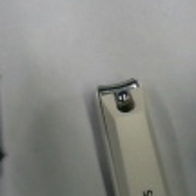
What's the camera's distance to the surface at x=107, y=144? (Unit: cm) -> 10.8
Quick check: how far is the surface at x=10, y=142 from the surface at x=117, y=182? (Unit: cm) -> 3.2
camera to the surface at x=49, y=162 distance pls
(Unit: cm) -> 10.9
